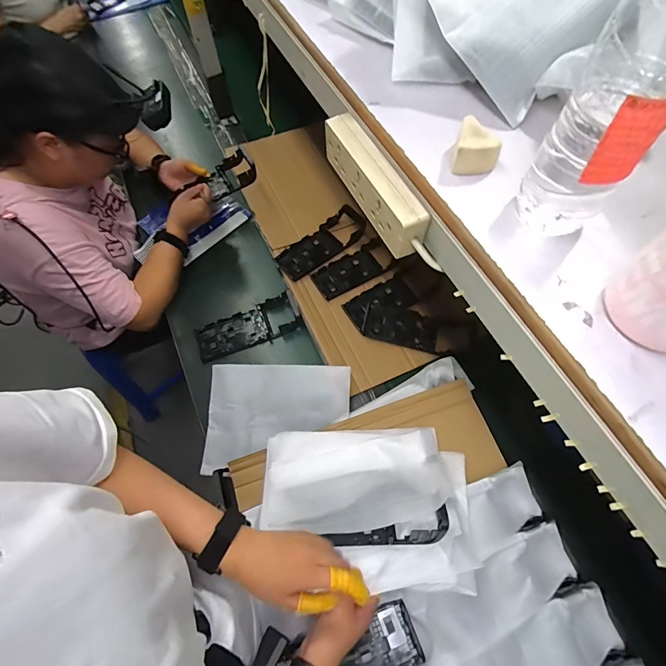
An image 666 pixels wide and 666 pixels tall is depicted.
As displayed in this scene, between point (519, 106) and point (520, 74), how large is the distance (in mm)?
27

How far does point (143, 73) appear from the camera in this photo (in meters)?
1.242

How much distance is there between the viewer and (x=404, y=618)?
0.537 metres

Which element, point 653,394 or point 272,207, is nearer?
point 653,394

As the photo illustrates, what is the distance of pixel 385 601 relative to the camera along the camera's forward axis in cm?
53.8

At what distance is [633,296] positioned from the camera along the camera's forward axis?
0.259m

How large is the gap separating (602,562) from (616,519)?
0.064 metres

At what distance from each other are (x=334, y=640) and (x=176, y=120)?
120.4 cm

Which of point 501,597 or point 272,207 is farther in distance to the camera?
point 272,207

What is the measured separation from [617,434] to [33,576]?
1.175 ft

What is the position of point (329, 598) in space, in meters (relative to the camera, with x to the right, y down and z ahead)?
(-0.003, 0.276, 0.402)

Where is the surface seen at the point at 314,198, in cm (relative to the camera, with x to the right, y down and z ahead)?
(-5.5, -41.1, 118.2)

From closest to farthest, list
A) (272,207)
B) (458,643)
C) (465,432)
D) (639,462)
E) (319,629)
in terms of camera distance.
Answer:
(639,462), (319,629), (458,643), (465,432), (272,207)

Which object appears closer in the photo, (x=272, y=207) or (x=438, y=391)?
(x=438, y=391)

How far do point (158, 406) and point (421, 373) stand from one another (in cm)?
108.3

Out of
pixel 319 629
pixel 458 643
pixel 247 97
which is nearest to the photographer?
pixel 319 629

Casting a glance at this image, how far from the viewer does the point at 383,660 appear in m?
0.520

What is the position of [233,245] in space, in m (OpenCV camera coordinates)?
(-0.239, -0.211, 0.935)

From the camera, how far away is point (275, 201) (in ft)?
3.810

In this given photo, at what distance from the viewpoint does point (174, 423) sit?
4.695 ft

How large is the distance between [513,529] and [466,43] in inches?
24.09

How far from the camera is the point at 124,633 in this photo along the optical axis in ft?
0.750

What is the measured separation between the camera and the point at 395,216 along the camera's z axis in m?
0.362
